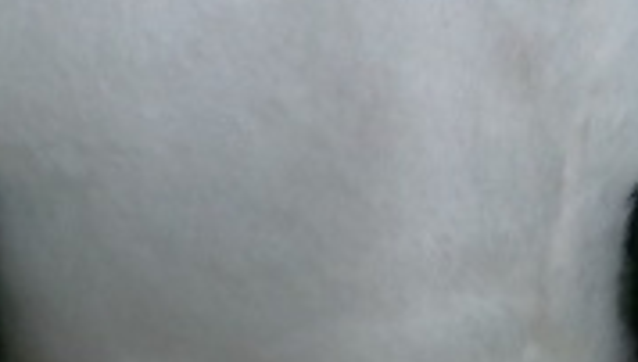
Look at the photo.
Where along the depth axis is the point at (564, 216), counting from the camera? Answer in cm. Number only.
8.3
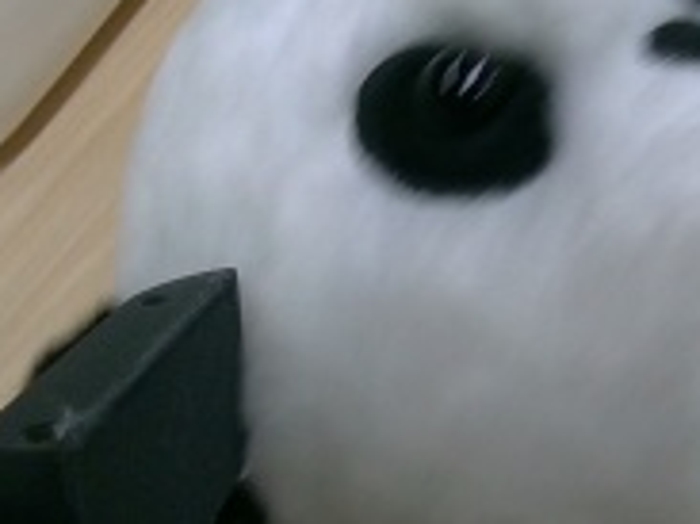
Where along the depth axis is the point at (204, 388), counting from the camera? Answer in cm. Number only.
8.6
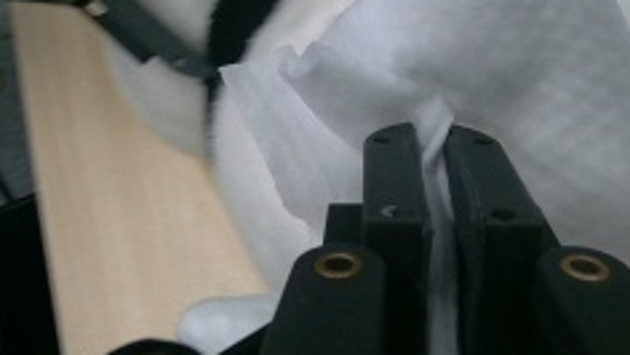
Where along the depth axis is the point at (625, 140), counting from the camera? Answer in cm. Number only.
11.2
